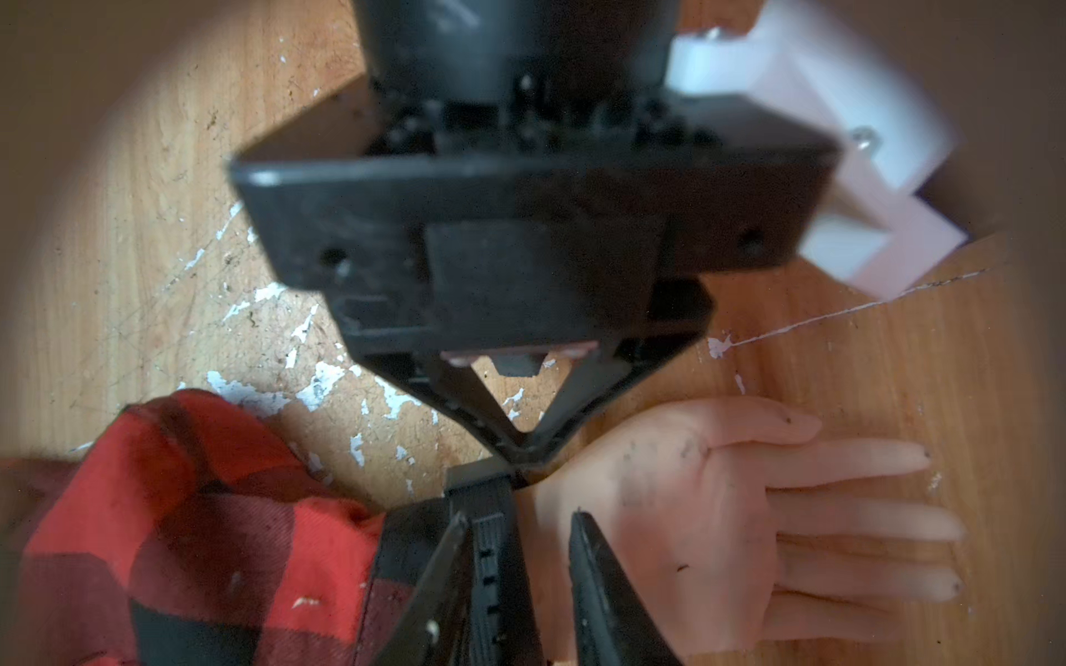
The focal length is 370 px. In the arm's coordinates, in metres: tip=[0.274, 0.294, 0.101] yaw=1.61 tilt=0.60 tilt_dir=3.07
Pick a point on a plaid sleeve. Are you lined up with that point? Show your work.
Plaid sleeve: at (194, 556)
Where the gripper would land if it went straight down: (509, 461)
Error right in the image ≈ -0.104 m
Error up in the image ≈ -0.017 m
Image right, in the arm's axes = (cos(yaw), sin(yaw)) = (cos(1.61), sin(1.61)) = (-0.039, 0.999)
Image up, in the arm's axes = (-sin(yaw), cos(yaw)) = (-0.999, -0.039)
Move = error right × image right + error up × image up = -0.104 × (-0.039, 0.999) + (-0.017) × (-0.999, -0.039) = (0.021, -0.103) m
Goal = tip + move = (0.274, 0.294) + (0.021, -0.103) = (0.295, 0.191) m
Distance to move = √(0.021² + (-0.103)²) = 0.105 m
Lined up (within 0.02 m)? 0.105 ≥ 0.02, so no
